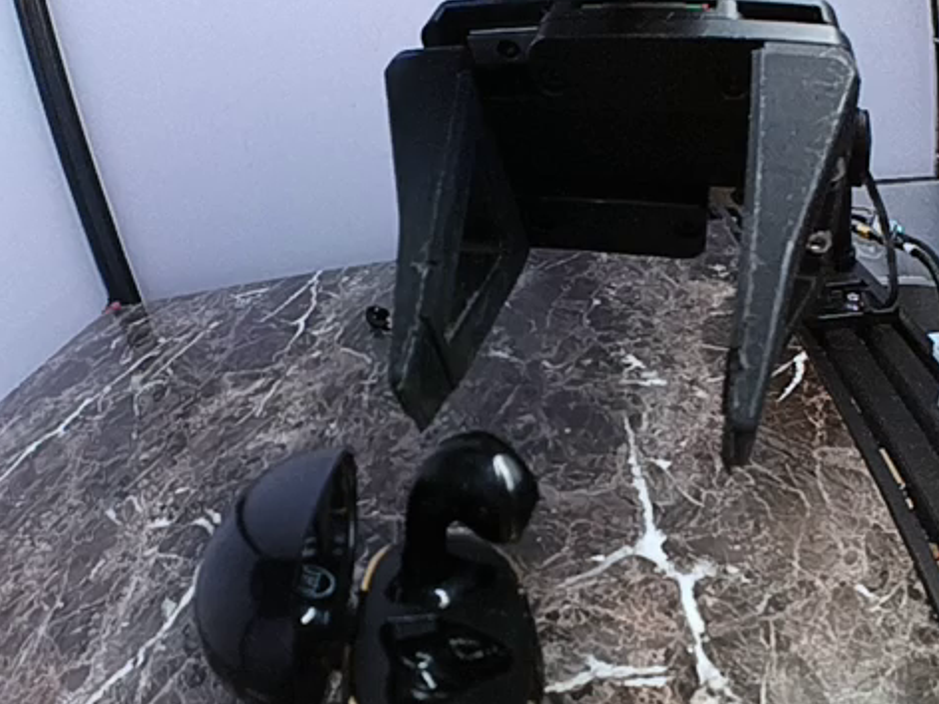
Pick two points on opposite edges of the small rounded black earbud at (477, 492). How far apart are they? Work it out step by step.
Real span ≈ 2.0 cm
Edge pixels: (407, 530), (526, 466)
Span in pixels = √((526 − 407)² + (530 − 466)²) = 135 px
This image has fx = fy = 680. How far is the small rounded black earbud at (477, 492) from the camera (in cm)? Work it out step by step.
Depth = focal length × real span ÷ span in pixels = 680 × 2.0 ÷ 135 = 10.1 cm
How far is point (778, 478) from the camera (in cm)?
28.9
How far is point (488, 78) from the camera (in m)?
0.152
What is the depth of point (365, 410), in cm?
43.2
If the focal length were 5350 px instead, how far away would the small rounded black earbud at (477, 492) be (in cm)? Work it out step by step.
Depth = focal length × real span ÷ span in pixels = 5350 × 2.0 ÷ 135 = 79.3 cm
